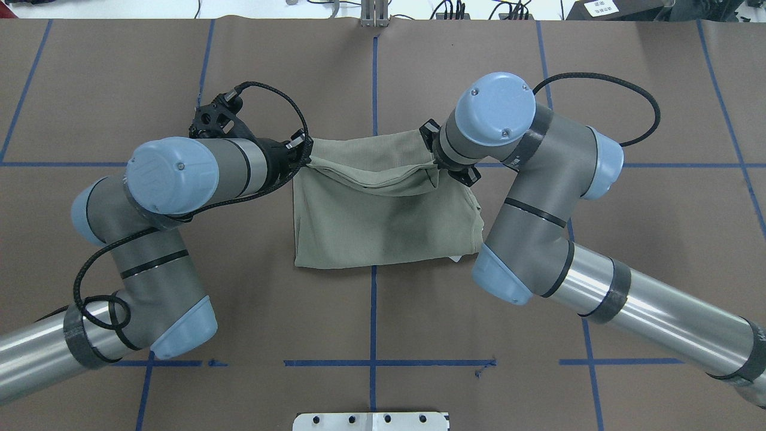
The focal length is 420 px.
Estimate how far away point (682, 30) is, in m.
1.034
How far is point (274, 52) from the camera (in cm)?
100.1
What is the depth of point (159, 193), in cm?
40.6
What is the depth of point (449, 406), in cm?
73.3
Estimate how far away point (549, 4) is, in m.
1.206
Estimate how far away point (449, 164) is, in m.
0.610
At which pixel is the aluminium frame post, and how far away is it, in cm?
(374, 13), 99.2 cm
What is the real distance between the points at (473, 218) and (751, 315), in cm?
55.6
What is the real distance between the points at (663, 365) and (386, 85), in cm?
79.2
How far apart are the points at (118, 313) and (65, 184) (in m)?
0.589
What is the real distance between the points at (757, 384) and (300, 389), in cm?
63.6
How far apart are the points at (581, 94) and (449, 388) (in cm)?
71.9
